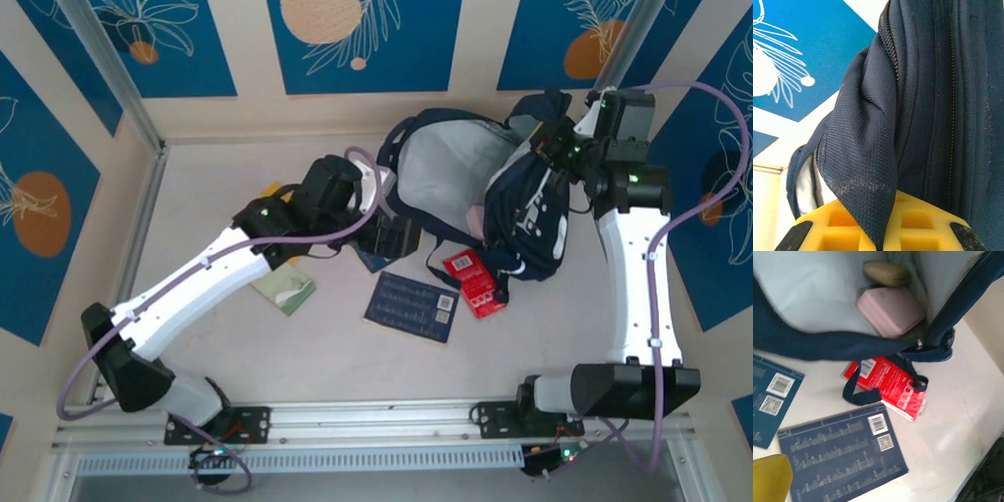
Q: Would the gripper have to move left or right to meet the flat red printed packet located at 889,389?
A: Left
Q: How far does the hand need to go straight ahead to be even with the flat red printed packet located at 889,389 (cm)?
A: 30.1 cm
